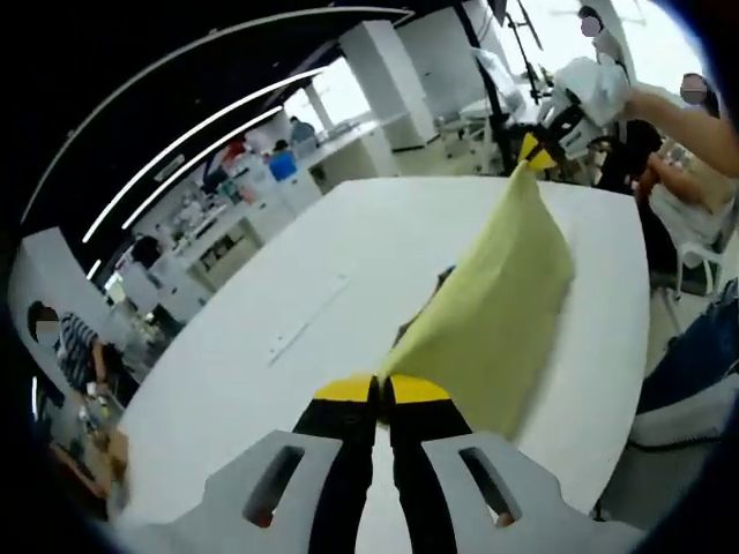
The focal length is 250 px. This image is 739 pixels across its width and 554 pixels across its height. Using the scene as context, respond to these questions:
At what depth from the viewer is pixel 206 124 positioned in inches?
127.14

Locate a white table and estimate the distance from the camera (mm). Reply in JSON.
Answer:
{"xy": [289, 346], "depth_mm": 455}

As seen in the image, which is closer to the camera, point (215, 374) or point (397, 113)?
point (215, 374)

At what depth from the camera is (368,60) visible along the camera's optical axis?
300.2cm

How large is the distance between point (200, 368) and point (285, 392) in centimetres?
37.9

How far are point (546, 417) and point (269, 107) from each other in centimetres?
737.4

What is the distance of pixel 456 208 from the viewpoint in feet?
1.911

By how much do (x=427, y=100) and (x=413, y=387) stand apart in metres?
4.783

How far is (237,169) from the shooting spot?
4855mm

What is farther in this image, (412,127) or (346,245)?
(412,127)

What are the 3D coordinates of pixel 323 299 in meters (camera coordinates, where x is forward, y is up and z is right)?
(0.522, -0.061, -0.122)

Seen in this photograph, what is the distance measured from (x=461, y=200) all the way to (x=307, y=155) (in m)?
3.284

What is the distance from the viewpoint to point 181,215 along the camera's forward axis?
13.727 feet

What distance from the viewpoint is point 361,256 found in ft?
1.931

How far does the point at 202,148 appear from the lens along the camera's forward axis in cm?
434.9

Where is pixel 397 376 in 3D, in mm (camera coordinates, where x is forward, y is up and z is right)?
(110, -51, 9)

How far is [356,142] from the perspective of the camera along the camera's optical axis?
272.8 cm

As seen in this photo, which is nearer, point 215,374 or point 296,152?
point 215,374

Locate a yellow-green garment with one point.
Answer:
[498,300]

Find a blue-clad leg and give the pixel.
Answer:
(693, 358)
